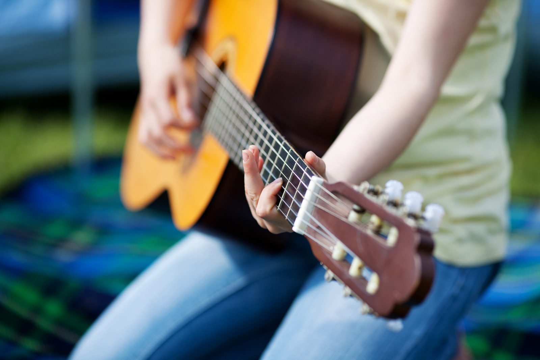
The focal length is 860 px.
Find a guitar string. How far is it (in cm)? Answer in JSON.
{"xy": [289, 194], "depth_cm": 82.7}
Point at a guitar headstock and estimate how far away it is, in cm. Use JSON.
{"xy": [372, 242], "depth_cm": 74.3}
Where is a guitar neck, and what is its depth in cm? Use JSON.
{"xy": [261, 134], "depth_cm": 91.6}
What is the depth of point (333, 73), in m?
1.048
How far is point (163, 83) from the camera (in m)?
1.292
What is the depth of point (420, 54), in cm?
91.5
